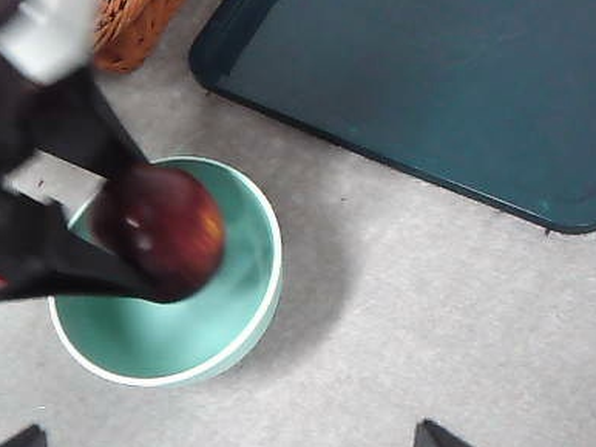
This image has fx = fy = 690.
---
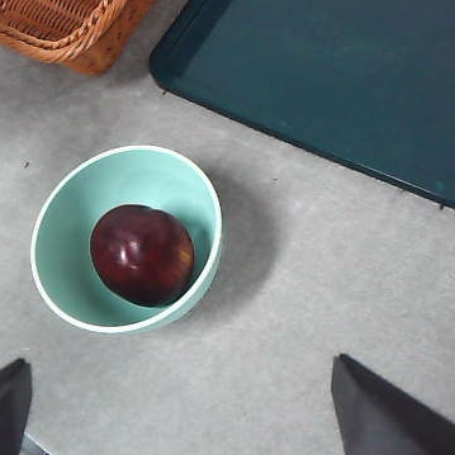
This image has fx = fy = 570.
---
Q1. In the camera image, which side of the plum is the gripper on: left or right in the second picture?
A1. right

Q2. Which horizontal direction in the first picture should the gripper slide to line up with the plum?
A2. left

